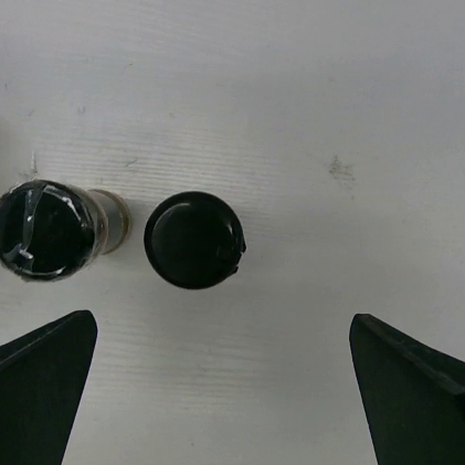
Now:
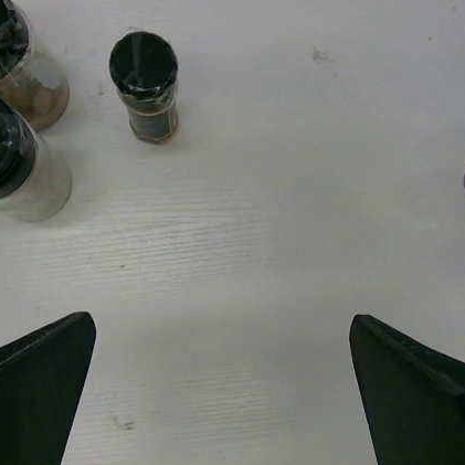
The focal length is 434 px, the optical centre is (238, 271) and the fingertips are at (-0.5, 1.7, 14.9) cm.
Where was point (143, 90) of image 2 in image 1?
[33, 273]
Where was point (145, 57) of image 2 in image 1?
[41, 229]
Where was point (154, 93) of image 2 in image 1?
[53, 277]
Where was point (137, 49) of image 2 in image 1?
[31, 212]
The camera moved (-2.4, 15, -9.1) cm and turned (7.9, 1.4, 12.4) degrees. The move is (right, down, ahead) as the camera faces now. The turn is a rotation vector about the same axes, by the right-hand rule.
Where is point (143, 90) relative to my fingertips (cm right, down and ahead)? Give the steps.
In image 1: (33, 273)
Lens distortion: small
With the camera's turn undone = (33, 273) rotated by (-7.9, -1.4, -12.4) degrees = (28, 380)
Disparity in y = 380 - 90 = 290 px
Pixels from centre = 380 - 271 = 109 px
Depth = (focal length × move down - pixels from centre × move ahead) / disparity = (434 × 15 - 109 × (-9.1)) / 290 = (6510 - (-991.9)) / 290 = 7501.9 / 290 = 25.9 cm
Right of the camera ≈ -5.8 cm
Down from the camera ≈ -11.0 cm
From the fingertips = (right, down, depth) - fingertips = (-5.8, -11.0, 25.9) - (-0.5, 1.7, 14.9) = (-5.3, -12.7, 11.0) cm
Between the fingers? no
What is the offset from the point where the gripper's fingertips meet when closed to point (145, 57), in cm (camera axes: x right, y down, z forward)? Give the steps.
In image 1: (41, 229)
Lens distortion: small
With the camera's turn undone = (41, 229) rotated by (-7.9, -1.4, -12.4) degrees = (30, 333)
Disparity in y = 333 - 57 = 276 px
Pixels from centre = 333 - 271 = 62 px
Depth = (focal length × move down - pixels from centre × move ahead) / disparity = (434 × 15 - 62 × (-9.1)) / 276 = (6510 - (-564.2)) / 276 = 7074.2 / 276 = 25.6 cm
Right of the camera ≈ -5.6 cm
Down from the camera ≈ -12.8 cm
From the fingertips = (right, down, depth) - fingertips = (-5.6, -12.8, 25.6) - (-0.5, 1.7, 14.9) = (-5.1, -14.5, 10.7) cm
Between the fingers? no
